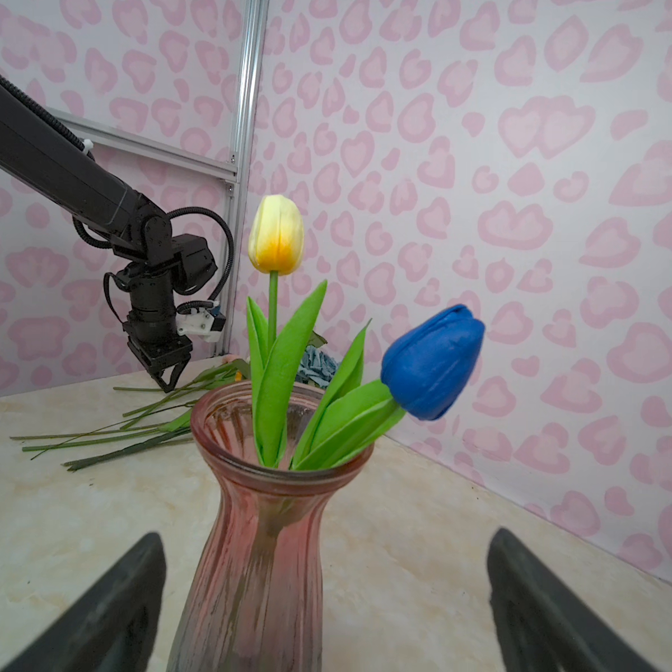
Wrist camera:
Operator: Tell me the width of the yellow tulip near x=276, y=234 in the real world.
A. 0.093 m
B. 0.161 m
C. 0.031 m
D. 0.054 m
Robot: C.
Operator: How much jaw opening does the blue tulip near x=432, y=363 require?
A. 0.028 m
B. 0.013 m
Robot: A.
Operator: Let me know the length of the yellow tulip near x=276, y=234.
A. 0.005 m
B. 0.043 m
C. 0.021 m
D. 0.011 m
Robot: B.
